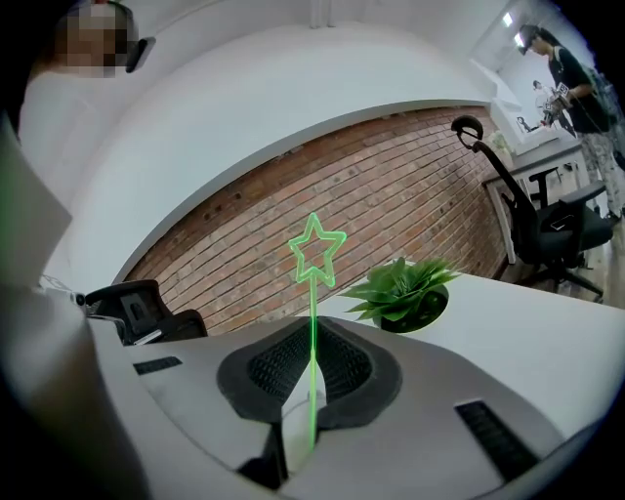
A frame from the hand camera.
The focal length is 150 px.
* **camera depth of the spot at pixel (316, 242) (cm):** 65.9
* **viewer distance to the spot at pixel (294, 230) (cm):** 66.1
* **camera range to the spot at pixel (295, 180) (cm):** 66.9
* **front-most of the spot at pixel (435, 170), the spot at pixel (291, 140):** spot at pixel (291, 140)
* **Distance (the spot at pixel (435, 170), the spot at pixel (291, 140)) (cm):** 84.7
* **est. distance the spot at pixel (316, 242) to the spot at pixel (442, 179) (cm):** 87.7
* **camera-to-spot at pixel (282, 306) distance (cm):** 64.4
